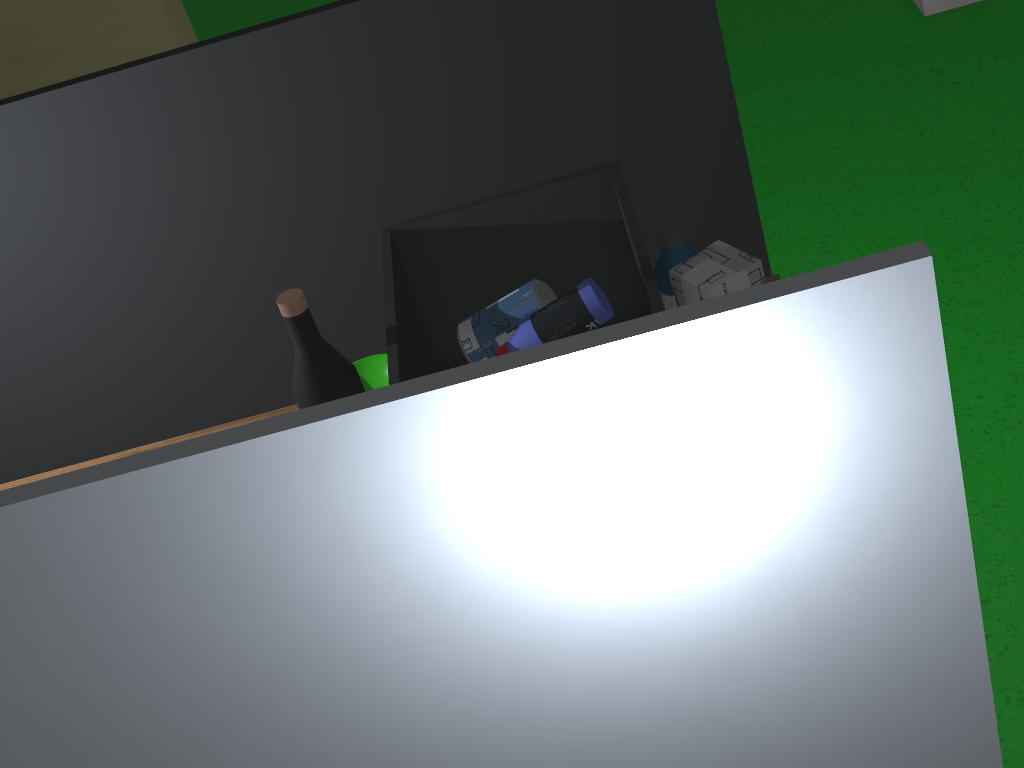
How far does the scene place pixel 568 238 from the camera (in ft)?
6.600

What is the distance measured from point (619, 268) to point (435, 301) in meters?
0.234

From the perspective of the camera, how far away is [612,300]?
6.788 feet

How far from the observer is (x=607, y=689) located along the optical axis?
127.9 centimetres

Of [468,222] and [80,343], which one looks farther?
[80,343]

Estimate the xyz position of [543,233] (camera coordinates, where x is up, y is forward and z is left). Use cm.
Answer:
(18.5, 200.5, -3.9)

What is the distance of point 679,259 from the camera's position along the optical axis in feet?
6.226

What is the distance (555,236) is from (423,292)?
0.180 meters

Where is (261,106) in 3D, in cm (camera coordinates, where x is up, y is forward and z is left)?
(35.7, 209.6, 32.2)

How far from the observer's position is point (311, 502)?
3.773ft

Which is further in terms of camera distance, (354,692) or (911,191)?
(911,191)

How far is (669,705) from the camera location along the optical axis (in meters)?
1.295

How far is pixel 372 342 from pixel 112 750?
1.103m

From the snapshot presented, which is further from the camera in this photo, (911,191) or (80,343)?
(911,191)

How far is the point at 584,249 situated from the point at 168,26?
1.120 m

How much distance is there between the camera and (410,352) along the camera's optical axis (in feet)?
6.108

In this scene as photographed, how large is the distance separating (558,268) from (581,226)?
0.064 meters

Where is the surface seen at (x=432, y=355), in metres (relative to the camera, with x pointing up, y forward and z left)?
(0.036, 2.059, 0.100)

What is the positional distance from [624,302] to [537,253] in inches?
5.36

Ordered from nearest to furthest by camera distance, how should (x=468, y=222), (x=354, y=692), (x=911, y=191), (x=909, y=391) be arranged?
1. (x=909, y=391)
2. (x=354, y=692)
3. (x=468, y=222)
4. (x=911, y=191)

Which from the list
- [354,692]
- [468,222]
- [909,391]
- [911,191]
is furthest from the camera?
[911,191]

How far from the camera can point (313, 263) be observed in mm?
2234

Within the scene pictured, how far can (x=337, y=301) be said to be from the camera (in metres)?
2.272
